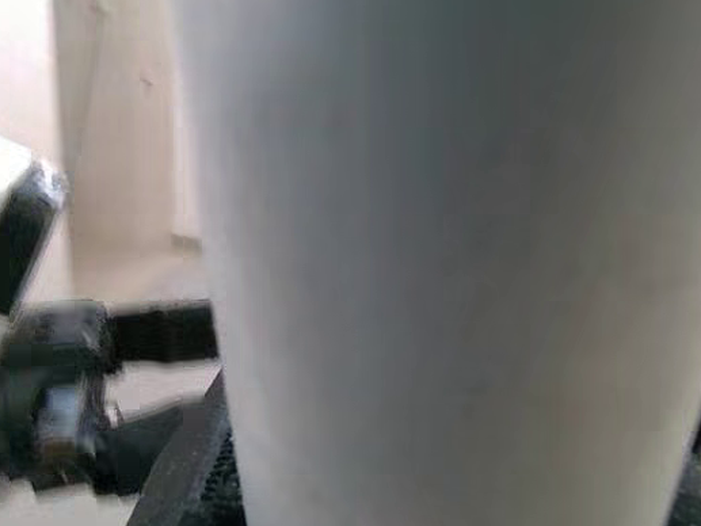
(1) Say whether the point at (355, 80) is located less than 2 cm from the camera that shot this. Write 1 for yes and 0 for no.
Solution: 0
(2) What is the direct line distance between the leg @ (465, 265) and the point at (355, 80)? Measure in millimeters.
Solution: roughly 19 mm
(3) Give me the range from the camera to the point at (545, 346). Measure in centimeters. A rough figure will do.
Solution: I'd say 5 cm.
